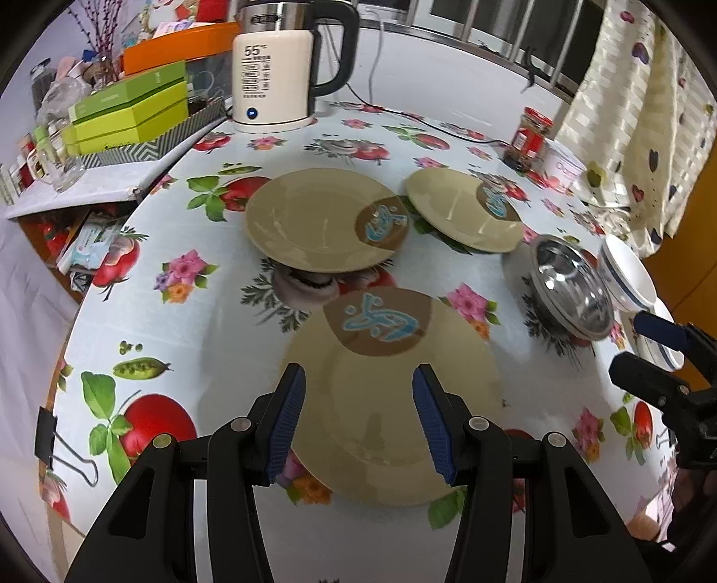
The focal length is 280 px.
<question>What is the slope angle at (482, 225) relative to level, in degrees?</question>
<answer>5</answer>
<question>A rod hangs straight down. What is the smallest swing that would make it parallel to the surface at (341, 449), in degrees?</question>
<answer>70</answer>
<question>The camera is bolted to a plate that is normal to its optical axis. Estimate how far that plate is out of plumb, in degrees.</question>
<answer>53</answer>
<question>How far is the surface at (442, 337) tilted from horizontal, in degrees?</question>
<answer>17</answer>
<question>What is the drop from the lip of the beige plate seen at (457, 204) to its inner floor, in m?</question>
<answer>0.013</answer>
